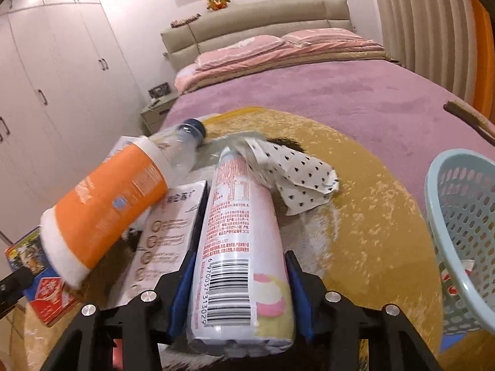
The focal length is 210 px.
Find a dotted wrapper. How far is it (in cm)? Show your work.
Pixel: (300, 178)
Edges: (264, 139), (322, 205)
Size in pixels = √((322 − 264)² + (205 − 139)²) = 88 px
True size ≈ 6.8 cm
Distance = focal length × true size ÷ size in pixels = 210 × 6.8 ÷ 88 = 16.2 cm
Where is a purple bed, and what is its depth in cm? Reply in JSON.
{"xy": [362, 93], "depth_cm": 68.9}
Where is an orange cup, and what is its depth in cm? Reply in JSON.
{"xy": [106, 216], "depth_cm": 12.7}
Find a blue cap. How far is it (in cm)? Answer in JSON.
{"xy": [193, 129], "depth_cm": 25.6}
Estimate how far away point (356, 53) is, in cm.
109.7
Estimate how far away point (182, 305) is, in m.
0.080
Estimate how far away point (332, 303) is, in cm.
6.9
